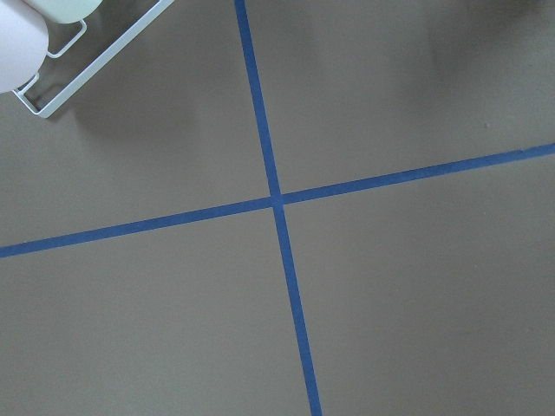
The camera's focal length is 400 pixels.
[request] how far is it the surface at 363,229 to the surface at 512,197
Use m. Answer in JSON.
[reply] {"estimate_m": 0.139}
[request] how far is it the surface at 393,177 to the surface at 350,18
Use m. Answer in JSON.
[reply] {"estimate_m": 0.154}
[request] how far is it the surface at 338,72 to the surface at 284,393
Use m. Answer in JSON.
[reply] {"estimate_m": 0.302}
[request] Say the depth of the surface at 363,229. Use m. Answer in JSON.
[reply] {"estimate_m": 0.373}
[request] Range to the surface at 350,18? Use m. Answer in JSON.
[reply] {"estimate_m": 0.378}
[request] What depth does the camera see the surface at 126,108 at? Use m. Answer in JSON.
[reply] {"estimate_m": 0.382}
